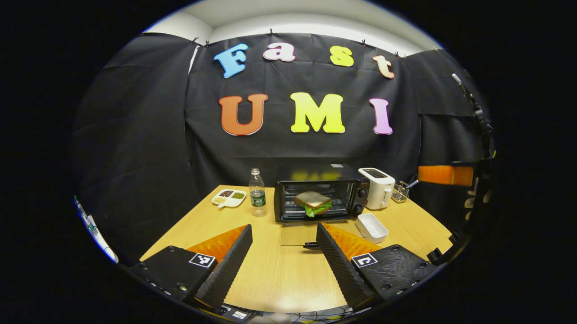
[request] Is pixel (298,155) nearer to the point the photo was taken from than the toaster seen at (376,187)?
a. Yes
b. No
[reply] b.
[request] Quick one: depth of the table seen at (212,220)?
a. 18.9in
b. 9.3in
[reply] a.
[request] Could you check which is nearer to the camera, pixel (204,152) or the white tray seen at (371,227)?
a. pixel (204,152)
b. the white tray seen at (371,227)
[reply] b.
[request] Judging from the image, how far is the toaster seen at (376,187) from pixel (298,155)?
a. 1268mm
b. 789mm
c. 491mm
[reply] c.
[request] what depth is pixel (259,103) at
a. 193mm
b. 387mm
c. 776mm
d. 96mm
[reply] c.
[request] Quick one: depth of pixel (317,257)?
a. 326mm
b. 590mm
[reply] a.
